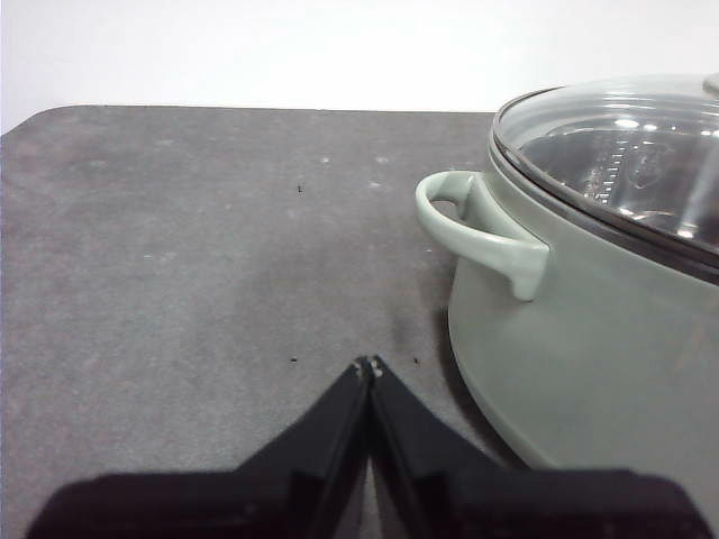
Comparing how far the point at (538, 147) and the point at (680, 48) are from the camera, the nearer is the point at (538, 147).
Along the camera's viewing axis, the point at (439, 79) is 29.5 inches out.
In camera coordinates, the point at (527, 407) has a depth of 8.5 inches.
